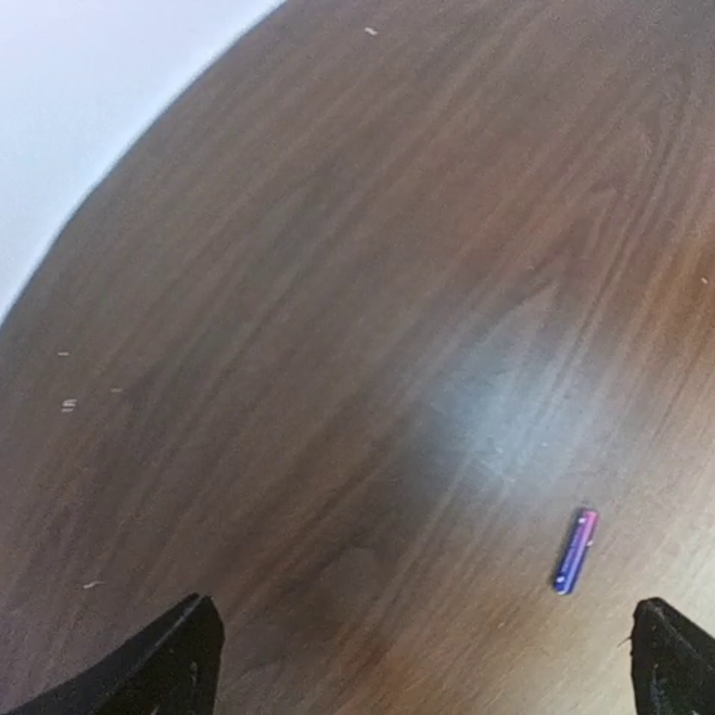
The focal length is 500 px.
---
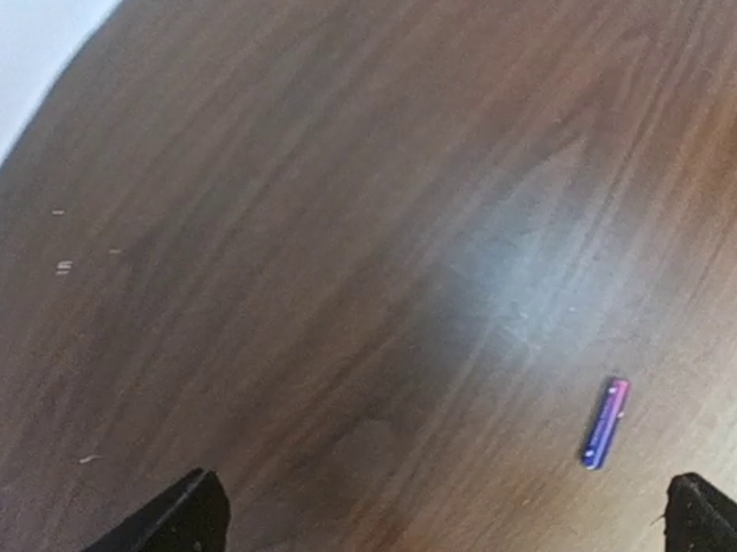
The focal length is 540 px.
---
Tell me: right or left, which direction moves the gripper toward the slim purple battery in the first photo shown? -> Right.
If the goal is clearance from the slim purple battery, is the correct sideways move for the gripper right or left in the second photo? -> Left.
